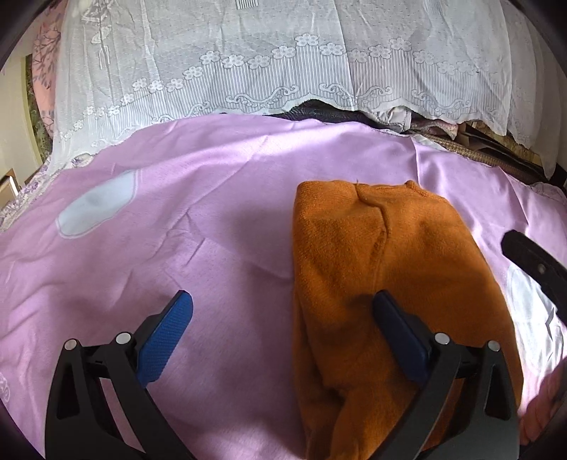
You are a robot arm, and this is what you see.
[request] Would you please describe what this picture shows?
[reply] A black two-fingered gripper with blue pads is over a folded orange-brown garment on a light purple sheet, with white lace-edged cloth behind it.
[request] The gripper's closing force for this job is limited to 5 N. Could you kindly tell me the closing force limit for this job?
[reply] 5 N
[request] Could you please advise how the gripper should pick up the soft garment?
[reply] Pinch a fold of the cloth gently and lift it slowly so it doesn't snag or drag the sheet beneath.
[request] Along the viewing direction, how far away is the sweater at x=386, y=283? Answer in millimetres.
[reply] Around 104 mm
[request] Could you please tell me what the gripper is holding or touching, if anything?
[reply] Apparently touching the orange-brown garment
[request] depth of the pink bedsheet at x=219, y=198
Answer in millimetres.
[reply] Around 214 mm
[request] Give an estimate of the distance between the surface at x=135, y=233 and the pink bedsheet at x=219, y=198. Answer in millimetres.
[reply] Around 95 mm
